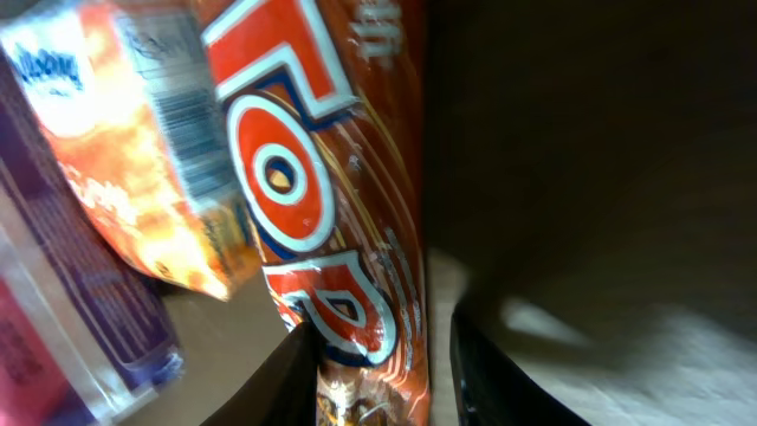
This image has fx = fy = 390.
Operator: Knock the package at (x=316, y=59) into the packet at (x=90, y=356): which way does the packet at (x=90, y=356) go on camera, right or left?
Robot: Left
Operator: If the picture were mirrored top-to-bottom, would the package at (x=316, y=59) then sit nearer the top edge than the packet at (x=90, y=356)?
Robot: No
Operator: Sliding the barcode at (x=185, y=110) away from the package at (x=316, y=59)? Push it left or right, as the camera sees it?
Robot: Left
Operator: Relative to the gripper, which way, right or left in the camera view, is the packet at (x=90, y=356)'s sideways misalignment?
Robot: Left
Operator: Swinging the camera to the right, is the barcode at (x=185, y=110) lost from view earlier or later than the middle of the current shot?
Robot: Earlier
